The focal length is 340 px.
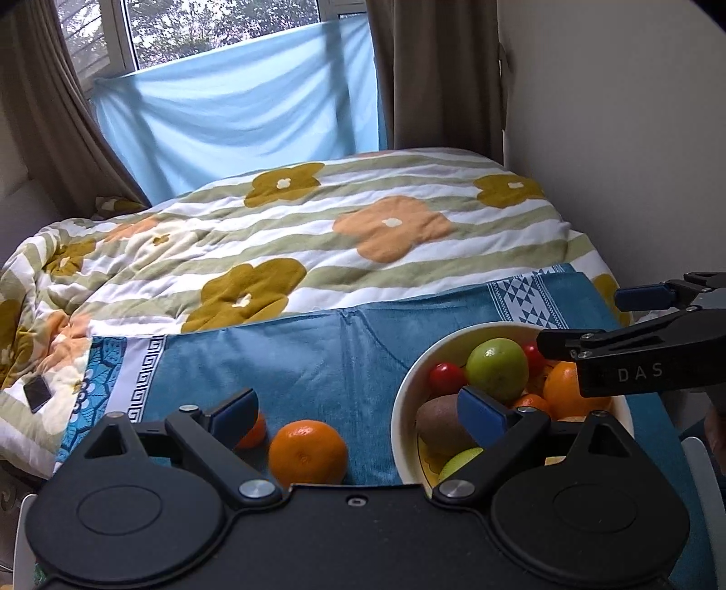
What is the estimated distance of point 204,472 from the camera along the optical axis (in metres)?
0.07

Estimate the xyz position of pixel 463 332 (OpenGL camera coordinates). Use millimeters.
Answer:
(92, -16, -285)

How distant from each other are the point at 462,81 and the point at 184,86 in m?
1.18

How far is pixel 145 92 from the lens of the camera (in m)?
1.05

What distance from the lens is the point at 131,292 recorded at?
2.613ft

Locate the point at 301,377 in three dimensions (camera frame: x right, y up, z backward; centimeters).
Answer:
(-5.3, -5.9, -31.4)

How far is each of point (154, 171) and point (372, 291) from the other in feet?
4.43

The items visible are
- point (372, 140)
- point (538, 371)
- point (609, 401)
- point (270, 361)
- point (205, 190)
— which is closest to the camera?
point (609, 401)

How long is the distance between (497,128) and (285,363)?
1349 millimetres

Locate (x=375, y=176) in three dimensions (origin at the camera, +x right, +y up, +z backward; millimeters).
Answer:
(58, 436, -1014)

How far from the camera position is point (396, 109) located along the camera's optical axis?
3.862 feet

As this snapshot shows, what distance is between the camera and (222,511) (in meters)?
0.05

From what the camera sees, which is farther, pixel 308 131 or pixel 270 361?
pixel 308 131

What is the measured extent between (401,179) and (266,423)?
897 mm

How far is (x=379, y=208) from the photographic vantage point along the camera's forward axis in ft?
2.90

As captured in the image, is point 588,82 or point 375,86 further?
point 375,86

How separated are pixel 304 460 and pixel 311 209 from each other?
821 millimetres

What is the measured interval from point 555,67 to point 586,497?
1213mm

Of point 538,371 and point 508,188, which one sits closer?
point 538,371

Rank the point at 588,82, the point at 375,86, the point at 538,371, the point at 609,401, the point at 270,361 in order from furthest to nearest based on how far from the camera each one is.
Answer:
the point at 375,86, the point at 588,82, the point at 270,361, the point at 538,371, the point at 609,401

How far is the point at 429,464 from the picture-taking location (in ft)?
0.77

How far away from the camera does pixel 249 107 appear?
1225 mm

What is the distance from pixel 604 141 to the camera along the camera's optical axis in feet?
2.19
